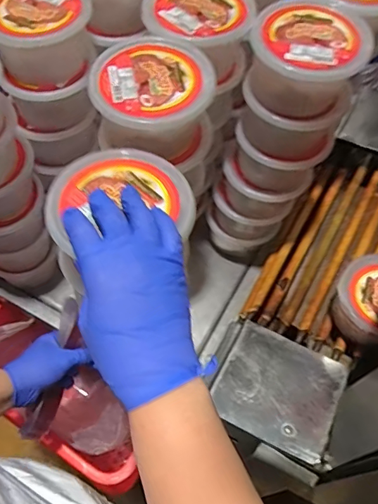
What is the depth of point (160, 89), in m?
0.44
